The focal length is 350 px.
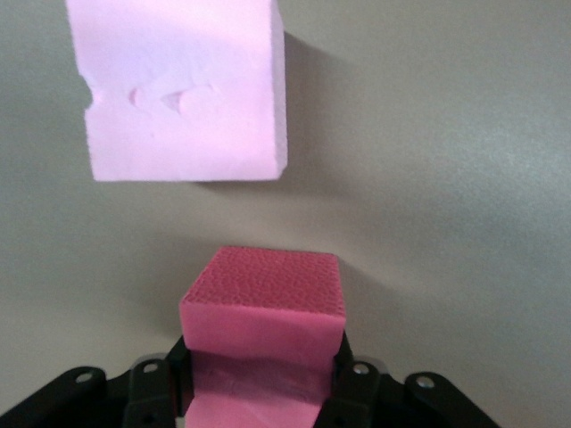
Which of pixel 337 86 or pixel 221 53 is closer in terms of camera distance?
pixel 221 53

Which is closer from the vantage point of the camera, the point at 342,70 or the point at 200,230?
the point at 342,70

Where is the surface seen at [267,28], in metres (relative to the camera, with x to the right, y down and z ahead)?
(-0.006, -0.055, 0.100)

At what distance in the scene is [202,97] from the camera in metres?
0.106

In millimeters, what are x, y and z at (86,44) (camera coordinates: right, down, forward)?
(-62, -53, 105)

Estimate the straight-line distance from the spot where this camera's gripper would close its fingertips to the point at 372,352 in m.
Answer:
0.063

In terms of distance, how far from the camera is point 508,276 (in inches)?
6.80

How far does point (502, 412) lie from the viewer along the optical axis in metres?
0.192

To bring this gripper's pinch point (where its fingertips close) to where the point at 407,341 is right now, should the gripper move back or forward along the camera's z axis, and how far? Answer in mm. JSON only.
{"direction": "forward", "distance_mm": 21}

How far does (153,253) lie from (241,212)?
54 mm

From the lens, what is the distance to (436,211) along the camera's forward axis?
16.8cm

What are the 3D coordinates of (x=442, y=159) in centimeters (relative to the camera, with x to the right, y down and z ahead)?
(7.2, -2.8, 16.2)

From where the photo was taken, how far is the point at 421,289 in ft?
0.584

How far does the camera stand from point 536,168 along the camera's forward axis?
0.159 meters

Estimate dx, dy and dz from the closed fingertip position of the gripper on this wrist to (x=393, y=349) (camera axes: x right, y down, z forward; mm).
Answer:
(68, 9, 23)

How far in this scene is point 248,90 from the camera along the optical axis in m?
0.104

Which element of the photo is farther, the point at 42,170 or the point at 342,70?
the point at 42,170

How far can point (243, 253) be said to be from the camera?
0.170m

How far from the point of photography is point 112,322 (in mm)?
197

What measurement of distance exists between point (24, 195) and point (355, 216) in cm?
17.5

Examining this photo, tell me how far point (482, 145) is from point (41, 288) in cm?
24.5

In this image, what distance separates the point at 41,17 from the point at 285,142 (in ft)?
0.425

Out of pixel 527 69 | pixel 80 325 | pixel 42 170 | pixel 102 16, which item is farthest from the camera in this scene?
pixel 80 325

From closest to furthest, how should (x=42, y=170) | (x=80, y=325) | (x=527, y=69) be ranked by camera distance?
(x=527, y=69)
(x=42, y=170)
(x=80, y=325)

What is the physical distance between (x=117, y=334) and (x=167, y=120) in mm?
147

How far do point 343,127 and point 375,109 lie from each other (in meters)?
0.016

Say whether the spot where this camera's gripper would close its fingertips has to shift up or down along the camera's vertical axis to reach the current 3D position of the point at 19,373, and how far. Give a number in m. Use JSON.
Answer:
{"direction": "down", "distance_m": 0.033}
